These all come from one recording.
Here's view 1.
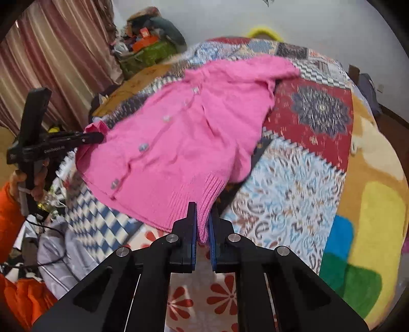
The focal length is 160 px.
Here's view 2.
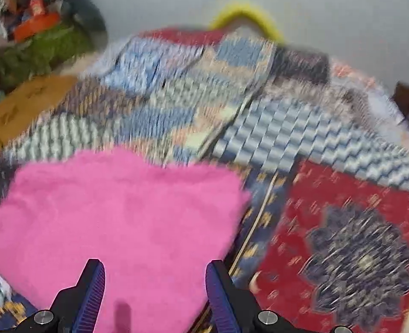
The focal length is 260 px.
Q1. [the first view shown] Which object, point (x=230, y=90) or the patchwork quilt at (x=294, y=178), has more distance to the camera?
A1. point (x=230, y=90)

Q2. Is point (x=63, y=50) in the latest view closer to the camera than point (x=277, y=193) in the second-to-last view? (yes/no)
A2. no

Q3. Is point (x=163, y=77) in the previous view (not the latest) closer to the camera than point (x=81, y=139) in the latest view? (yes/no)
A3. no

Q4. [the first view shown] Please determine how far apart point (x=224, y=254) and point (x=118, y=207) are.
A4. 13.3 centimeters

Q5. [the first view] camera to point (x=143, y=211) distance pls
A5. 14.2 centimeters

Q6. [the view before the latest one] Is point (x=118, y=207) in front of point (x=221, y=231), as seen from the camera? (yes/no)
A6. no

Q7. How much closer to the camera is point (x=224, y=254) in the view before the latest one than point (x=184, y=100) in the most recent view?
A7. 42.2 centimeters

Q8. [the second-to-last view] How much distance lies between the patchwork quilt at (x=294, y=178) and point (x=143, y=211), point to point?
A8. 16.3 centimeters

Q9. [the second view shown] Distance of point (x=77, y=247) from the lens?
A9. 16.1 centimeters

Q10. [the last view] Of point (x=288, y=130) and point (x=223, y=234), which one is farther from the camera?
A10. point (x=288, y=130)

